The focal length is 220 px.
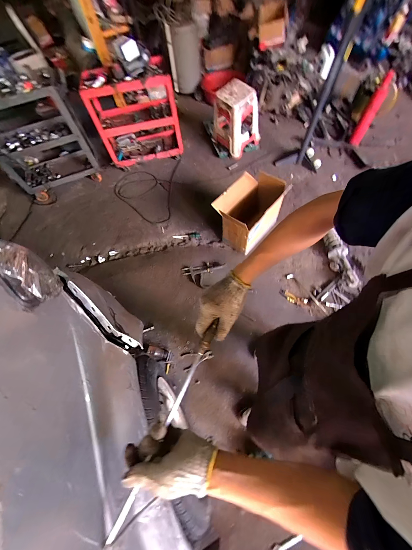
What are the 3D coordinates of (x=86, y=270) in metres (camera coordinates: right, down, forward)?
(-1.098, -0.037, 1.998)

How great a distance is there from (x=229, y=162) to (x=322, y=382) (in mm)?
2521

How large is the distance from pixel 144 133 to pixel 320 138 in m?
1.867

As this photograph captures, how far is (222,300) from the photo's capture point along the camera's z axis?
0.425 metres

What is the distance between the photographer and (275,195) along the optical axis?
5.214 feet

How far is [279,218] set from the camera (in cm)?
187.3

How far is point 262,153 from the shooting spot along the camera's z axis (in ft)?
7.786

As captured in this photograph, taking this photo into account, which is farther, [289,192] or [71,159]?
[71,159]

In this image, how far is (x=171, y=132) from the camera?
7.777 feet

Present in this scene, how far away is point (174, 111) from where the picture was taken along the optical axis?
6.805ft

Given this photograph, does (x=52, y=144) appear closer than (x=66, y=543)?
No

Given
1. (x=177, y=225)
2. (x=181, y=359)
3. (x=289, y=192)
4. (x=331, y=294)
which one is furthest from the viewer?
(x=177, y=225)

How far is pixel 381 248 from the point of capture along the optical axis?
29.1 centimetres

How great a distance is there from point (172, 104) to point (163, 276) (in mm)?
1622

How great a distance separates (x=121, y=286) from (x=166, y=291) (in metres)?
0.349

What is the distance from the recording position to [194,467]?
1.036 ft

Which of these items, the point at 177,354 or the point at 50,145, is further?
the point at 50,145

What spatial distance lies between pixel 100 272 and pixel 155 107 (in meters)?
1.678

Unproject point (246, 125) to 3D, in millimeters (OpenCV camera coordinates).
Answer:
(420, -1535, 2247)

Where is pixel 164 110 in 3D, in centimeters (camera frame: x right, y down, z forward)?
(-40.8, -160.4, 212.2)

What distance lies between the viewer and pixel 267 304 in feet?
5.110

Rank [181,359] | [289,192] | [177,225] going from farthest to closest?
[177,225], [289,192], [181,359]

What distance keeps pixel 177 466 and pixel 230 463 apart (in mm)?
81
